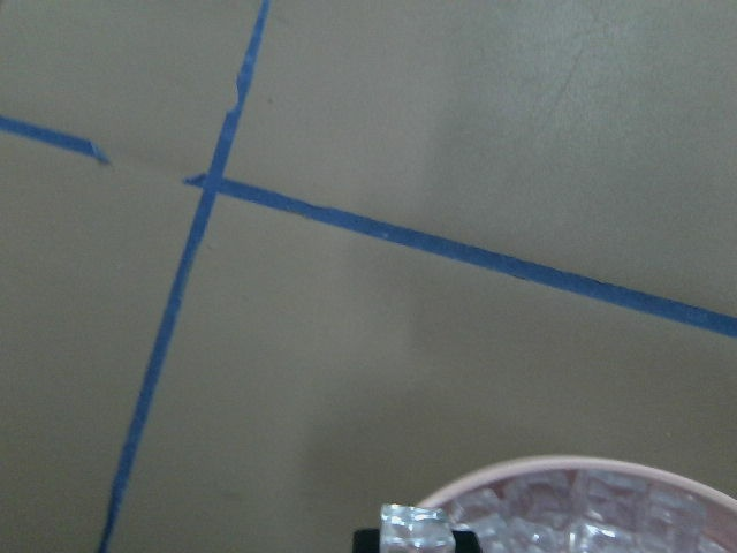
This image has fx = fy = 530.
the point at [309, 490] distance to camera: 30.9 cm
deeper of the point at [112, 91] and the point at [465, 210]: the point at [112, 91]
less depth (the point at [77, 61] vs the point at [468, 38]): the point at [468, 38]
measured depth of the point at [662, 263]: 28.4 cm
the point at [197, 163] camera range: 33.9 cm
